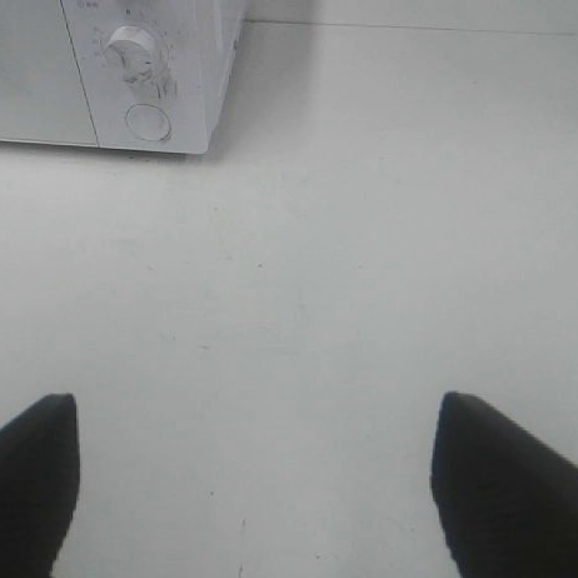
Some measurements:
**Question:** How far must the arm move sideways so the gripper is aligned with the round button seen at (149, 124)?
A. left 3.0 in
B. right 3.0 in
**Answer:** A.

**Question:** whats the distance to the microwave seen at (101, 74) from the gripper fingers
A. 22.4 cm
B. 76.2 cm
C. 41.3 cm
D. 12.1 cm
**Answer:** C.

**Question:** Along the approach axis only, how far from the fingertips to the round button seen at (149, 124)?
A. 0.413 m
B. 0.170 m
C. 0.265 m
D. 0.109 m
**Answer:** A.

